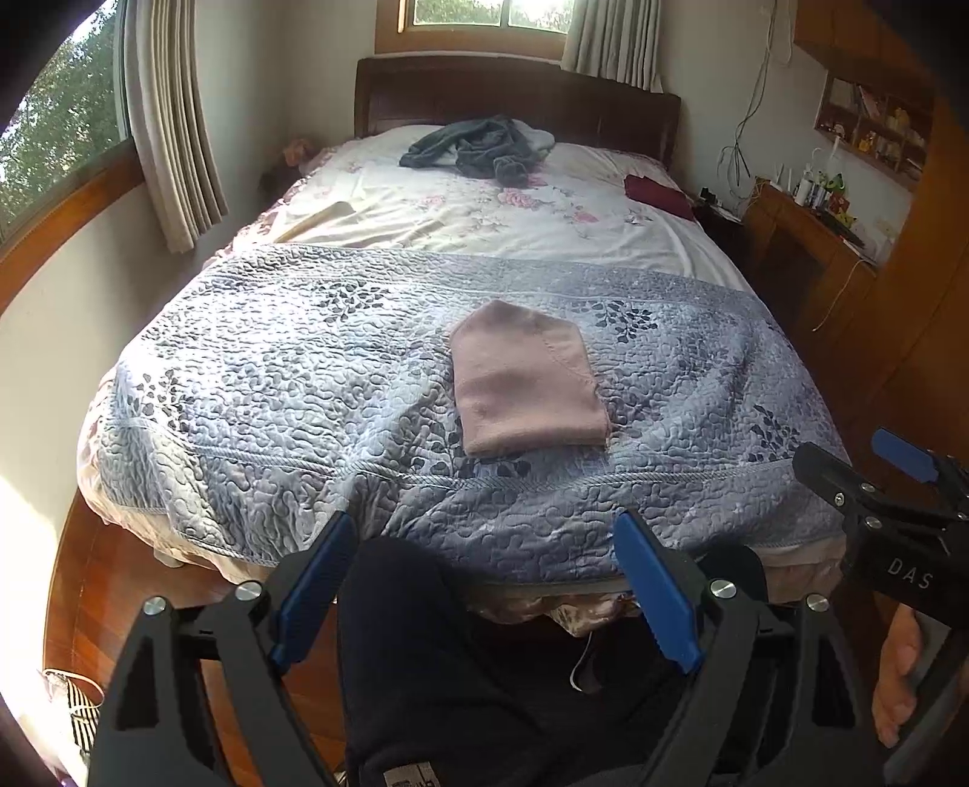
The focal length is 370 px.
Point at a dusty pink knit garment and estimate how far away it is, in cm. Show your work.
Location: (526, 382)
Edge pixels: (453, 382), (590, 368)
Apparent span = sqrt((590 - 453)**2 + (382 - 368)**2) = 138 px
Physical span ~ 22.4 cm
Distance from the camera = focal length * physical span / apparent span = 370 * 22.4 / 138 = 60.1 cm
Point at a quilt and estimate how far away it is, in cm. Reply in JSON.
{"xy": [273, 387], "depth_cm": 55.7}
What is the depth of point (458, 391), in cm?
56.5
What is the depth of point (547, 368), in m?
0.58
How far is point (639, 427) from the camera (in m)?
0.59
